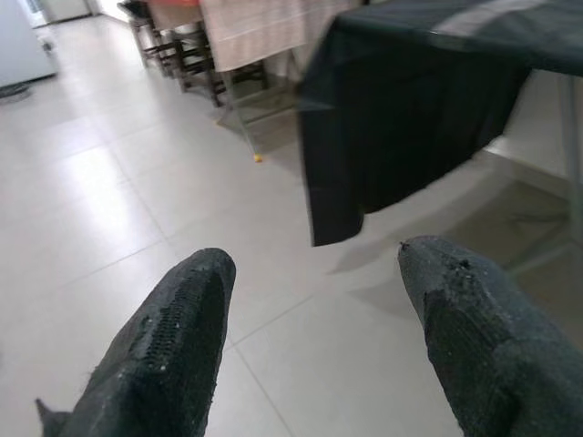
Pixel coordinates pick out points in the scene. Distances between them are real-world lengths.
Judging from the image, how far is the point at (288,17) from the point at (495,285)?
1363 millimetres
Am I right that the point at (496,30) is closer to the camera than the point at (288,17), or not? (yes/no)
yes
What distance is there between the point at (278,21) and the point at (496,30)?
934 millimetres
How far from the camera would you say the point at (242,48) is?
1236 millimetres
Which has the lower depth value, the point at (485,92) or the point at (495,285)?
the point at (495,285)
I need to know: is the point at (278,21) nearer the camera than the point at (420,159) is? (yes/no)
no
